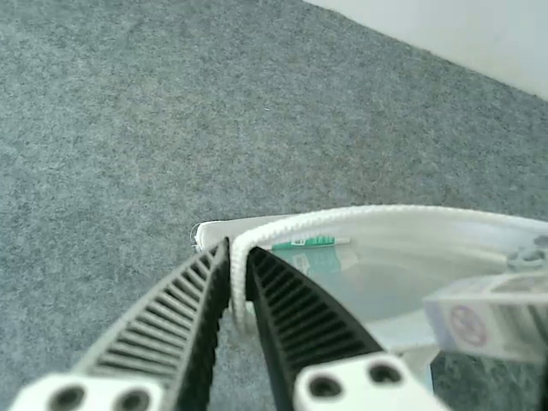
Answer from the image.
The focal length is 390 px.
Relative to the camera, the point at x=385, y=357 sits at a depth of 7.9 centimetres.
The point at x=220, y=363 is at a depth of 27.3 centimetres.
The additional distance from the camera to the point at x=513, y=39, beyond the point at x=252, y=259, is 26.4 centimetres.
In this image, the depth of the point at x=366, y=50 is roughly 41.5 centimetres.
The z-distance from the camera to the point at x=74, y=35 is 36.3 centimetres.
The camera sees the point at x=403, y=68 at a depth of 41.4 centimetres.
